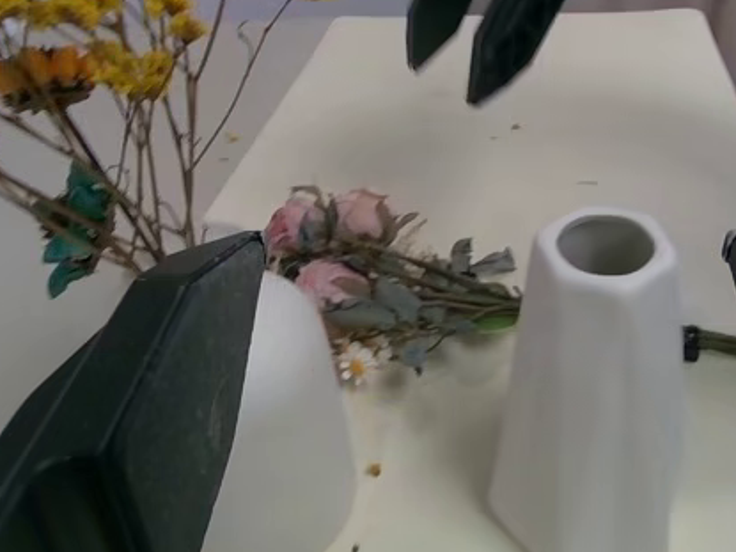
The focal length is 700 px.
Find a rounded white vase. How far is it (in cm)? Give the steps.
Position in the image: (591, 444)
Edge pixels: (510, 385), (684, 409)
Size in the image = √((684 − 510)² + (409 − 385)²) = 176 px
Real size ≈ 5.8 cm
Depth = focal length × real size ÷ size in the image = 700 × 5.8 ÷ 176 = 23.1 cm
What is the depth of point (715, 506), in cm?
28.5
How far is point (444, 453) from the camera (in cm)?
31.6
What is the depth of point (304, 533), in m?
0.267
